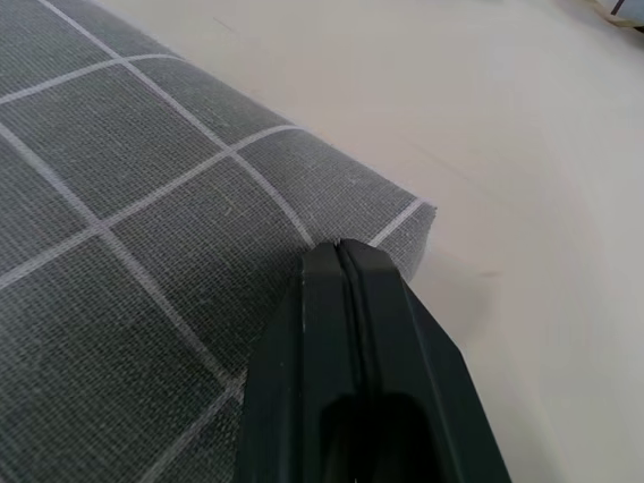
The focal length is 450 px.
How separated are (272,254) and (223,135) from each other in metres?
0.035

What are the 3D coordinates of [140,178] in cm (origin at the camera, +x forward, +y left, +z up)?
(9.3, 3.8, 1.3)

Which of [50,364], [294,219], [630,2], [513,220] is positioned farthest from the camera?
[630,2]

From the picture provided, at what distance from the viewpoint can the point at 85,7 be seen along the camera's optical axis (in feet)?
0.447

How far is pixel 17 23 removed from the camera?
117 mm

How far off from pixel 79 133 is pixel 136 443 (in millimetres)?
67

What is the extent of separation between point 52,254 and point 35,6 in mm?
91

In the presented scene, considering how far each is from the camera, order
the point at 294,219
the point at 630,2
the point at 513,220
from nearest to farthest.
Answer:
the point at 294,219 → the point at 513,220 → the point at 630,2

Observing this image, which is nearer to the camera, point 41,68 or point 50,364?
point 50,364

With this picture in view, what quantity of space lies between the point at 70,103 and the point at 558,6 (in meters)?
0.420

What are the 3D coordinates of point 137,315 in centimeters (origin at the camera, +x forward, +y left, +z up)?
(7.7, 3.2, -1.3)

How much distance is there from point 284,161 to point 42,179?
0.168 feet

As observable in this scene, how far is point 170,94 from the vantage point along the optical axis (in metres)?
0.112

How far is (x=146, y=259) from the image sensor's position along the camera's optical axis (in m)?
0.083

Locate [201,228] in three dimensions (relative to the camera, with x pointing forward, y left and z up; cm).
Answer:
(8.9, 2.4, 0.3)

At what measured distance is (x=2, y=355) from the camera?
0.225 ft

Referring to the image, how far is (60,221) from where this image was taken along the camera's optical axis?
0.082m

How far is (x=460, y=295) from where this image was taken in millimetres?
124

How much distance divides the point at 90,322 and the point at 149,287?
1.1 cm

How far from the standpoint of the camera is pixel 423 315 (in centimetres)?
6.9

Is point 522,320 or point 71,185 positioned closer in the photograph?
point 71,185

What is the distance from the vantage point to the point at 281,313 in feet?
0.225

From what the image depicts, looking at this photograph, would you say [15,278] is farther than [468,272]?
No
